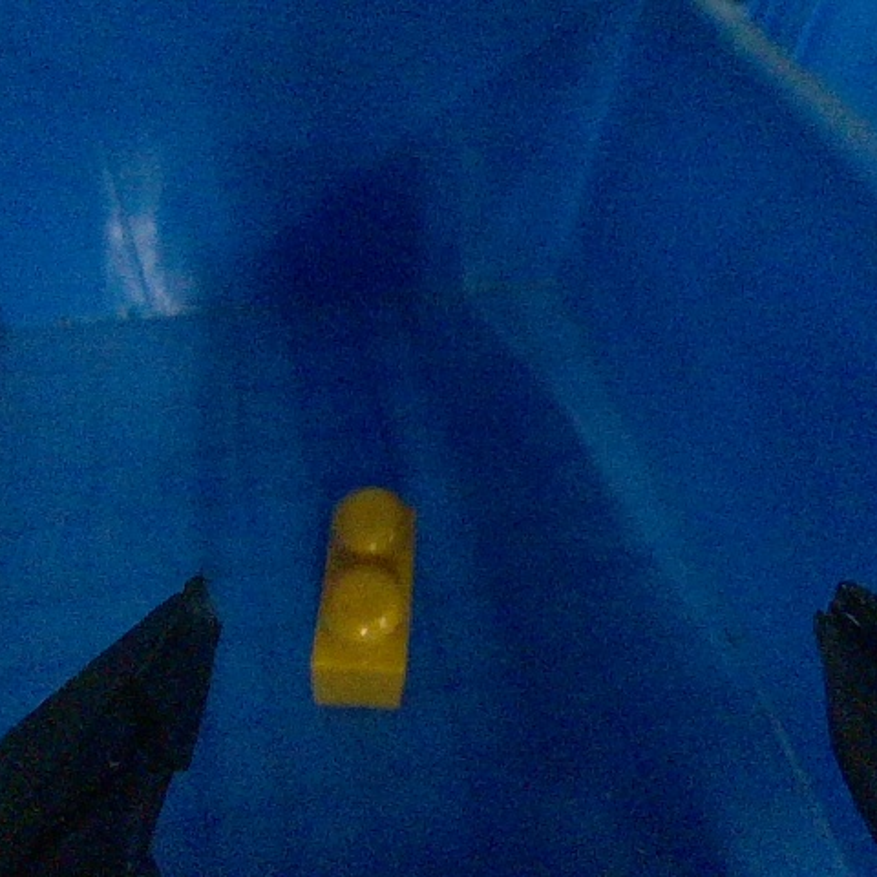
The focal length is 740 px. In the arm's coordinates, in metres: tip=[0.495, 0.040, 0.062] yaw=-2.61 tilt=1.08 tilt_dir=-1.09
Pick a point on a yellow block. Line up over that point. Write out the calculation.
Yellow block: at (366, 603)
Going straight down, the gripper lands at: (432, 787)
Offset right in the image ≈ -0.024 m
Offset up in the image ≈ 0.048 m
Image right, in the arm's axes = (cos(yaw), sin(yaw)) = (cos(-2.61), sin(-2.61)) = (-0.862, -0.507)
Image up, in the arm's axes = (-sin(yaw), cos(yaw)) = (0.507, -0.862)
Move = offset right × image right + offset up × image up = -0.024 × (-0.862, -0.507) + 0.048 × (0.507, -0.862) = (0.045, -0.029) m
Target = tip + move = (0.495, 0.040) + (0.045, -0.029) = (0.540, 0.011) m
Distance to move = √(0.045² + (-0.029)²) = 0.054 m
Lined up already (within 0.02 m)? 0.054 ≥ 0.02, so no
